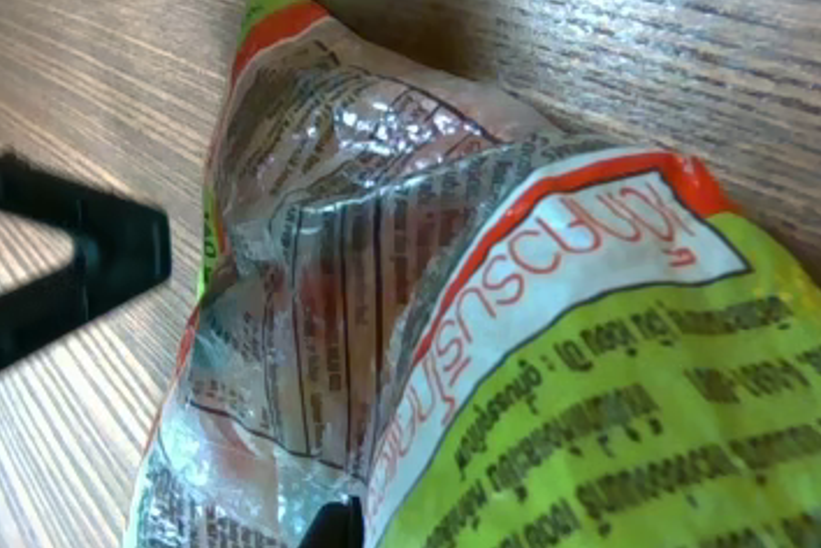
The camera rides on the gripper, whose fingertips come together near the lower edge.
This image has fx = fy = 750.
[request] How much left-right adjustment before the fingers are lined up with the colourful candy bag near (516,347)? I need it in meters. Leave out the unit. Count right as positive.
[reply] +0.012
